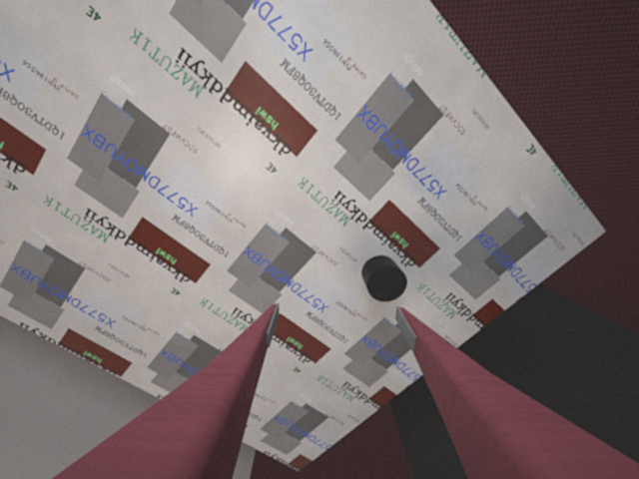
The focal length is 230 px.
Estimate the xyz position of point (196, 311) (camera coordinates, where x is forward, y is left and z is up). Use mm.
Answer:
(272, 147, -86)

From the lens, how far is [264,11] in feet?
0.614

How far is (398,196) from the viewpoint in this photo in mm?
235

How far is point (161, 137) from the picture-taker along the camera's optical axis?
0.702ft

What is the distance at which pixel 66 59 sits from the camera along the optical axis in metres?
0.194

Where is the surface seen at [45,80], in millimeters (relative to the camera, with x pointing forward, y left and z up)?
(198, 238, 138)

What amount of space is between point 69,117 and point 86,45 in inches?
2.46

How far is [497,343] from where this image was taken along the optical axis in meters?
0.590

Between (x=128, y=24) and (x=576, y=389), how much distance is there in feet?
2.733

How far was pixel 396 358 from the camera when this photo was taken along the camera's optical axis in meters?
0.301

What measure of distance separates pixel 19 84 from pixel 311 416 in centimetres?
48.1

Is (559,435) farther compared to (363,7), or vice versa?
(363,7)

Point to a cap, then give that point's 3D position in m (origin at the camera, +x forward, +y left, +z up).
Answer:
(383,278), at (0.231, -0.065, -0.040)

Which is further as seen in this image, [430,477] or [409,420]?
[409,420]

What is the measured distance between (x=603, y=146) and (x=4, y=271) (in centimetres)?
158.9

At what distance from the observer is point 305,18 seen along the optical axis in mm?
189

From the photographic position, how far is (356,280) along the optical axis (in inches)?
10.41

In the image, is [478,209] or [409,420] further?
[409,420]
